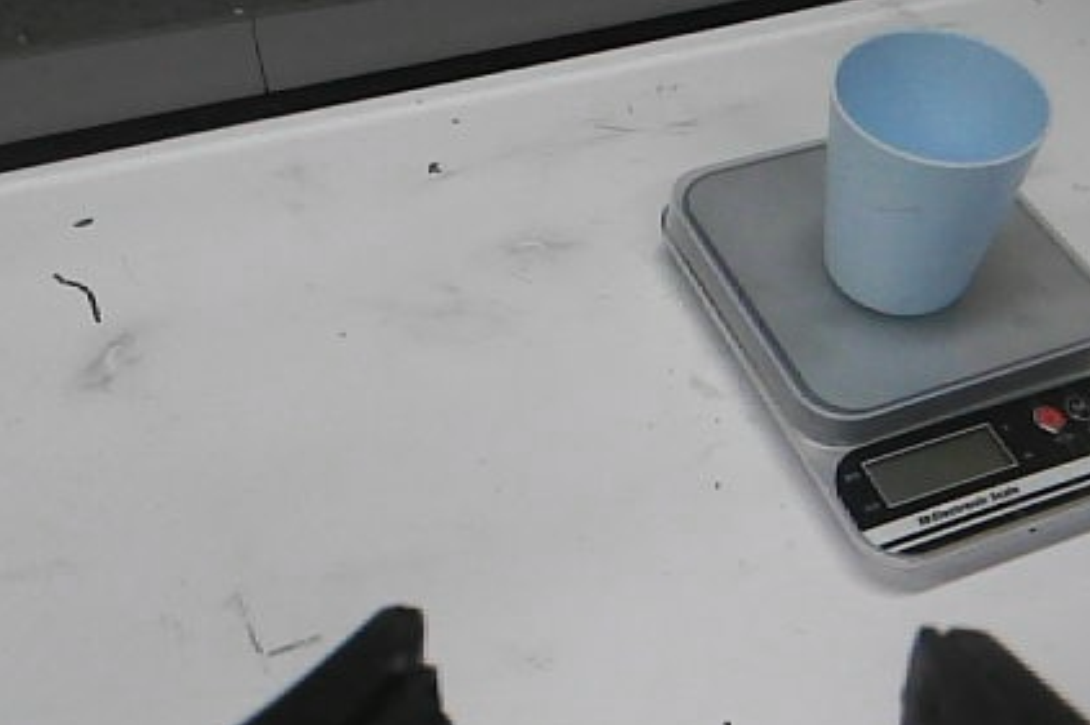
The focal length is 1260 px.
(1) Should the scale at x=969, y=434 go down or up in the frame in order to reach the cup?
Solution: up
(2) Horizontally speaking, does the scale at x=969, y=434 need to move left or right to be in the middle of the image?
Solution: left
(3) Is the cup less broad than 2.9 centimeters? True or false?
Solution: false
(4) For horizontal centring in the photo, must the cup travel left or right?
Solution: left
